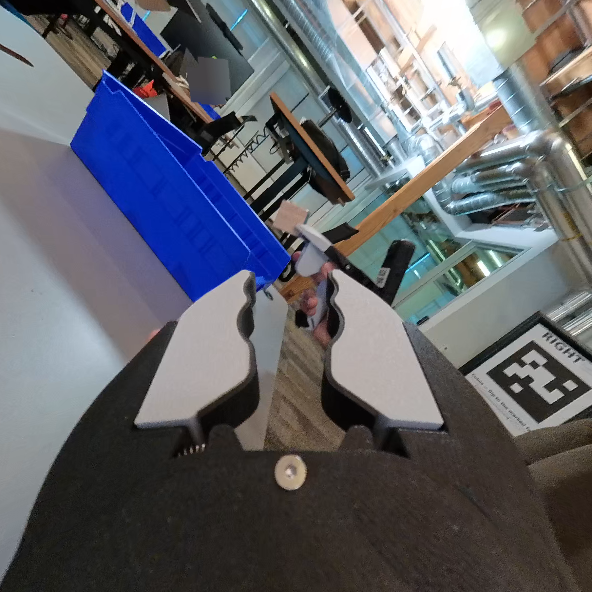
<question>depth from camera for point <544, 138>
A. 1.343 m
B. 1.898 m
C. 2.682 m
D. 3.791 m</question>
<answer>B</answer>
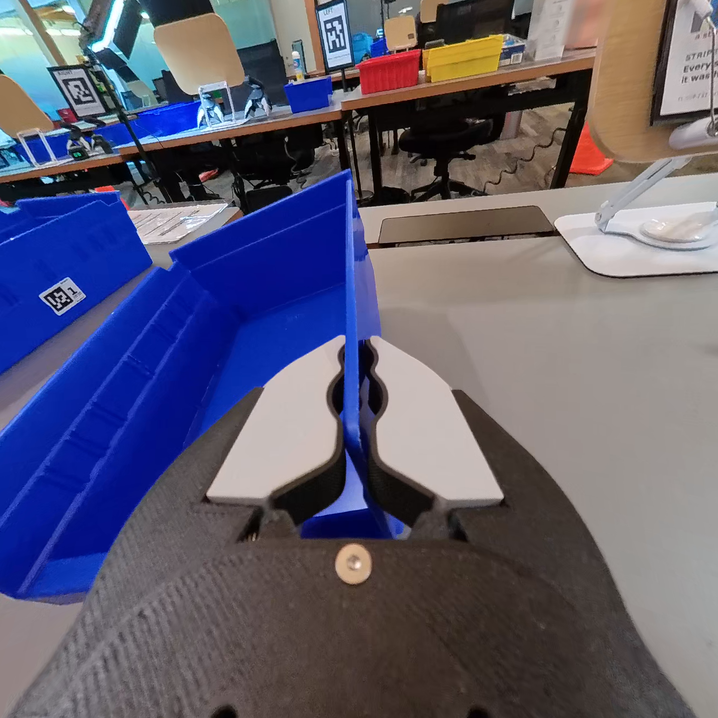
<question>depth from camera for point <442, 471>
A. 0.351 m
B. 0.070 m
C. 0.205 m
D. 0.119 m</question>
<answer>B</answer>
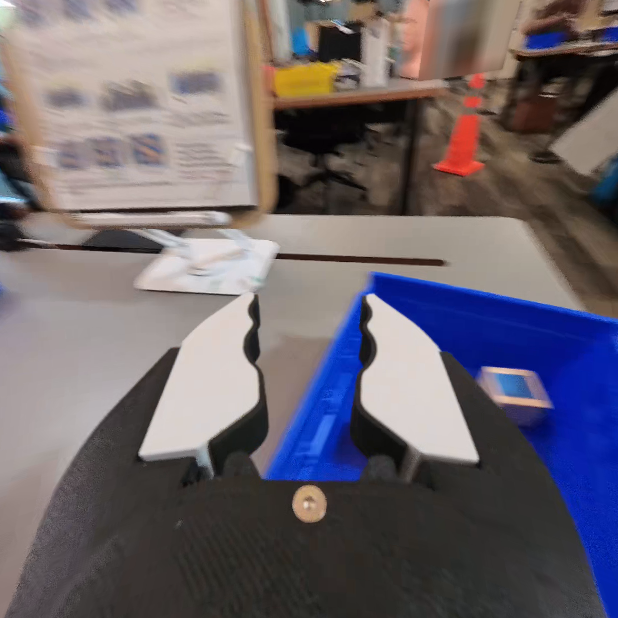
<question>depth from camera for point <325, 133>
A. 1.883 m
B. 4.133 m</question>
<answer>A</answer>
